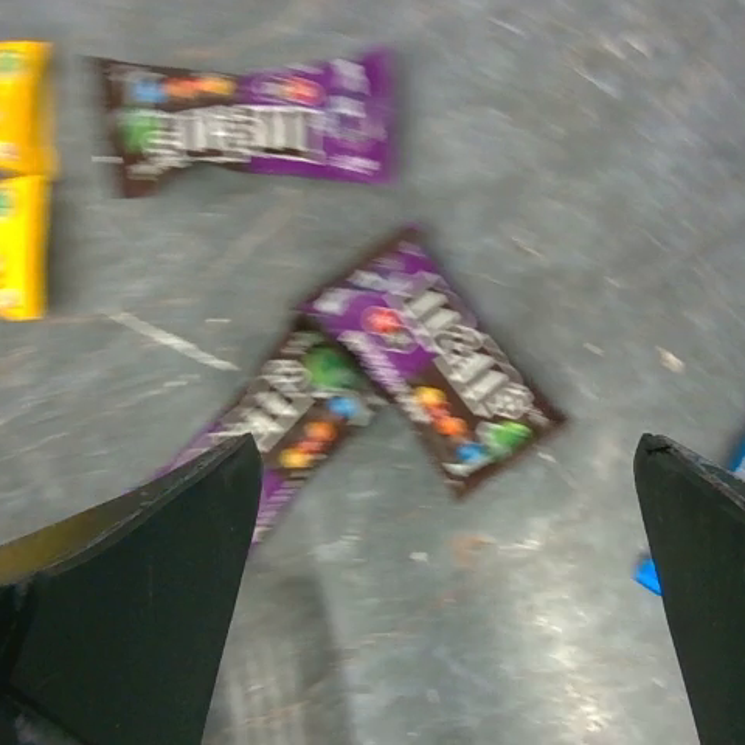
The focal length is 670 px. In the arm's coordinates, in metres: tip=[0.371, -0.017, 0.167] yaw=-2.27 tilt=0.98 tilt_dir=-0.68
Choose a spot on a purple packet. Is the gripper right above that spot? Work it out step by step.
Purple packet: pixel (294, 120)
Spot straight below the gripper: (459, 444)
Error right in the picture ≈ -0.072 m
Error up in the picture ≈ 0.141 m
Picture right, in the arm's axes = (cos(yaw), sin(yaw)) = (cos(-2.27), sin(-2.27)) = (-0.644, -0.765)
Picture up, in the arm's axes = (-sin(yaw), cos(yaw)) = (0.765, -0.644)
Move = error right × picture right + error up × picture up = -0.072 × (-0.644, -0.765) + 0.141 × (0.765, -0.644) = (0.154, -0.036) m
Goal = tip + move = (0.371, -0.017) + (0.154, -0.036) = (0.525, -0.053) m
Distance to move = √(0.154² + (-0.036)²) = 0.158 m
Lined up (within 0.02 m)? 0.158 ≥ 0.02, so no
